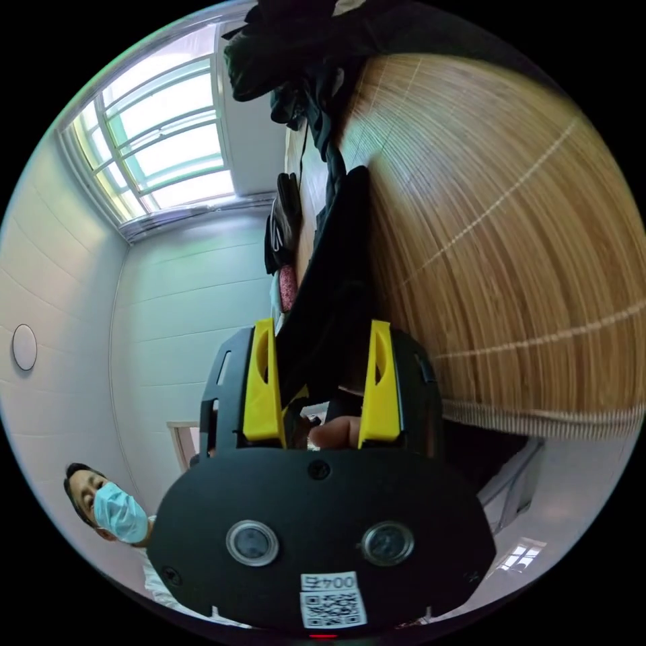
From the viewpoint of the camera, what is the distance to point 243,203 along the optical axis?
2.208 metres

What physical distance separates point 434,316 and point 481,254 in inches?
2.41

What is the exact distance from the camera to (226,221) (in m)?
2.294

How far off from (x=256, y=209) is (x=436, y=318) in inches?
120.19

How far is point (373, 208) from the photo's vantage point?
7.70 inches

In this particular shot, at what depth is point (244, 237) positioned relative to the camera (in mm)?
2282

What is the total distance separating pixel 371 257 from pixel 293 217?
25.51 inches

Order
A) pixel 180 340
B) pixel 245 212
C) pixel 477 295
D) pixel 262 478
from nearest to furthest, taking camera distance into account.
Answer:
pixel 262 478 → pixel 477 295 → pixel 180 340 → pixel 245 212

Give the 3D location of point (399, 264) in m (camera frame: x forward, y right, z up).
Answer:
(0.170, 0.075, 0.063)

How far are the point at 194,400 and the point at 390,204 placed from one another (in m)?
2.350

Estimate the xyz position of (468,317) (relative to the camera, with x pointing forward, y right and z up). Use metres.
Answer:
(0.100, 0.094, 0.006)

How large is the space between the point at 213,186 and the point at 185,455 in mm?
3614

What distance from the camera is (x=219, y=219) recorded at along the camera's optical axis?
7.478ft

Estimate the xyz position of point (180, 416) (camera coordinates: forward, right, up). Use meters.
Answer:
(1.633, -1.627, -1.005)

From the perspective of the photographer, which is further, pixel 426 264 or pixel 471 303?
pixel 426 264

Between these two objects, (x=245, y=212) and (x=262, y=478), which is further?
(x=245, y=212)

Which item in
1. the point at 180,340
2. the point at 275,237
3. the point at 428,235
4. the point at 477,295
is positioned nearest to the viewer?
the point at 477,295

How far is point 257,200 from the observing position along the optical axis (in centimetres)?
218.7

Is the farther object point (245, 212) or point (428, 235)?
point (245, 212)

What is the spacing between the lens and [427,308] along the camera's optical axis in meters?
0.140

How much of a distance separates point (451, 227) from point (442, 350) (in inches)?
3.54

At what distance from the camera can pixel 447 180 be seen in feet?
0.291

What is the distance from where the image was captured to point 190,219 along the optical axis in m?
2.189
